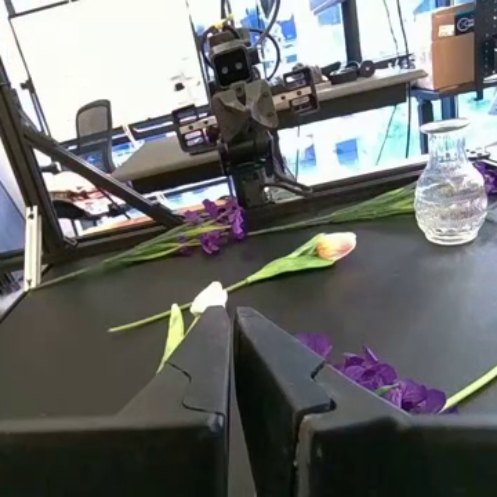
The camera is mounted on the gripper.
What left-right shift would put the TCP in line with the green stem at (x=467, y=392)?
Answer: 180 mm right
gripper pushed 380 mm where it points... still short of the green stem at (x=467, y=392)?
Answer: no
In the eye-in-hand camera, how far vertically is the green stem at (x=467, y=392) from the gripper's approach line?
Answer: 149 mm down
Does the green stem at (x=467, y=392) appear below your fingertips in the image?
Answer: yes
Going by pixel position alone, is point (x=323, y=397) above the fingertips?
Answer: no
